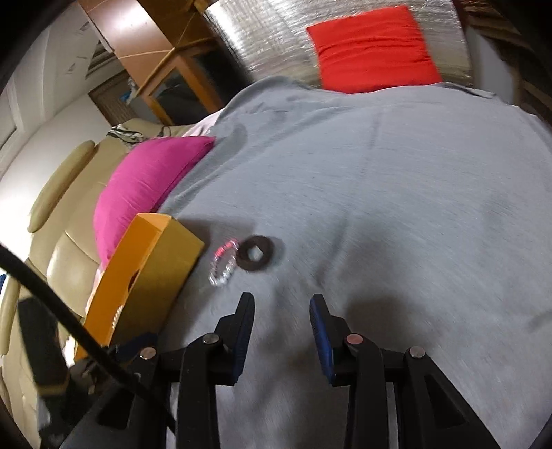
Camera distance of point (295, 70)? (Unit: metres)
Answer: 0.704 m.
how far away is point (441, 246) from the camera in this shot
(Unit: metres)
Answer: 0.132 m.
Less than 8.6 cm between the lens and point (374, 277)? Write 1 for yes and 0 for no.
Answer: 0
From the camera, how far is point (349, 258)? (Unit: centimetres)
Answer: 16.8 cm.
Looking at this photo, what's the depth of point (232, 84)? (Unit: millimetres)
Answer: 793 mm.
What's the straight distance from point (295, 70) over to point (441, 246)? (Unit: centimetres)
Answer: 95.0 cm.
